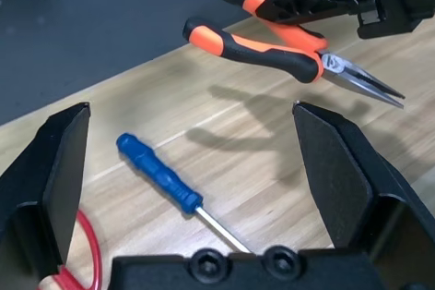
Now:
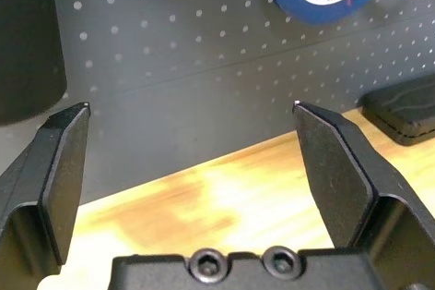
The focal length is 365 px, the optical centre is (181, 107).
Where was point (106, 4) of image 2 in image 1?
out of view
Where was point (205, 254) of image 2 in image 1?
on the gripper
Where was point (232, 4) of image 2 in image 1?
out of view
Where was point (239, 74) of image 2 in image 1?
out of view
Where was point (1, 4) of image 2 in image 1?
out of view
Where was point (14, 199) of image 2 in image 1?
on the gripper
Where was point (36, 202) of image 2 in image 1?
on the gripper
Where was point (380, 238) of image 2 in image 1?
on the gripper
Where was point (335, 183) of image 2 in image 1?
on the gripper
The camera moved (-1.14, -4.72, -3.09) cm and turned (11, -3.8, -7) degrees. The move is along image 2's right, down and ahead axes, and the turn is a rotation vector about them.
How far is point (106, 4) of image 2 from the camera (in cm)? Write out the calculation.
In image 1: out of view, so can't triangulate
Estimated depth ~ 26.8 cm
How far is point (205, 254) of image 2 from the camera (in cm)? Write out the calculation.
In image 1: it moves with the camera, so can't triangulate
Estimated depth ~ 6.2 cm
